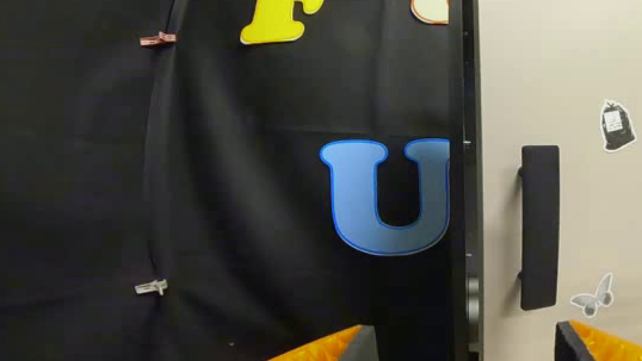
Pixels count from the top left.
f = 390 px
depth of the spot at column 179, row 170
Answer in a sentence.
Along the camera's viewing axis, the spot at column 179, row 170 is 97.8 cm out.
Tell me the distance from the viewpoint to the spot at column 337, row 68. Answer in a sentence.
From the lens, the spot at column 337, row 68 is about 87.3 cm away.
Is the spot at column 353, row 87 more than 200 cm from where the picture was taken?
no
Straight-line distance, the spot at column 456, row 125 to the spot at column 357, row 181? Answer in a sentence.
The estimated distance from the spot at column 357, row 181 to the spot at column 456, row 125 is 49.3 cm.
